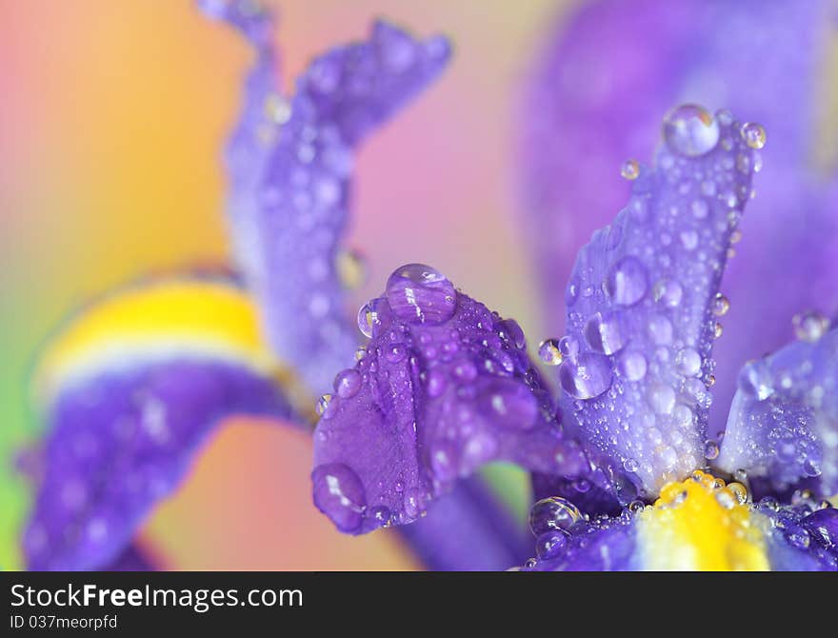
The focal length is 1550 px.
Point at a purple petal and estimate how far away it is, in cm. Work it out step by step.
Pixel: (656, 299)
Edge pixels: (619, 462), (702, 110)
Size in the image = √((702 − 619)² + (462 − 110)²) = 362 px
Actual size ≈ 2.0 cm
Distance = focal length × actual size / size in the image = 1550 × 2.0 / 362 = 8.6 cm
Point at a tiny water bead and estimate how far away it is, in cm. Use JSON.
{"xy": [421, 294], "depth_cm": 8.4}
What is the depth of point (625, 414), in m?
0.086
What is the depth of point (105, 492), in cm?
11.1
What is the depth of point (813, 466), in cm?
8.5
